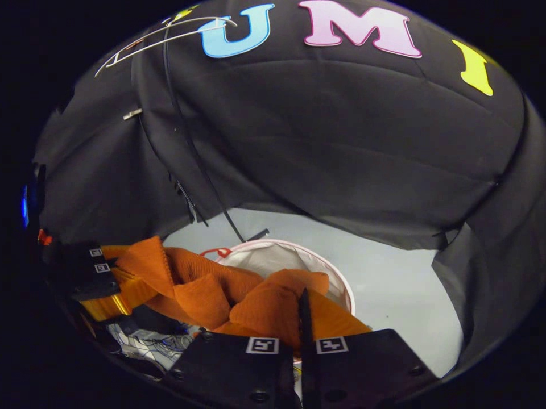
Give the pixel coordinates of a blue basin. This photo doesn't show any blue basin.
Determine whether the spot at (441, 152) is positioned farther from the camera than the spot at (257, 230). no
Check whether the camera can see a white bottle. no
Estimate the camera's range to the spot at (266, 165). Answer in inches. 30.9 inches
